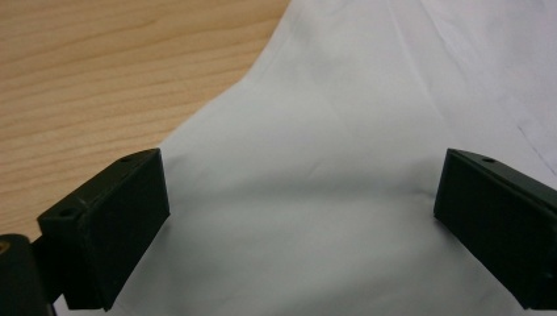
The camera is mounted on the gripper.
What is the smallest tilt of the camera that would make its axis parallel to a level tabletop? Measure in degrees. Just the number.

64

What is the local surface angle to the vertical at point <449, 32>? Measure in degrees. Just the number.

90

